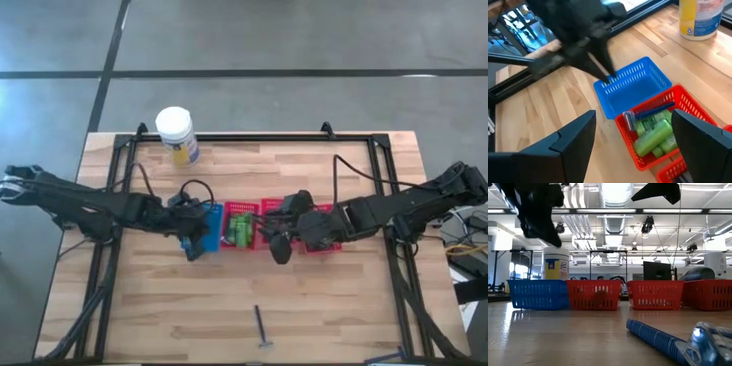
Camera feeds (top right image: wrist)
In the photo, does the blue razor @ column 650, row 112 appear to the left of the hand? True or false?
false
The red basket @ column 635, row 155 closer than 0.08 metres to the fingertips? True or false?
false
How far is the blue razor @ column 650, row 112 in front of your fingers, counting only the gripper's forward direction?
0.212 metres
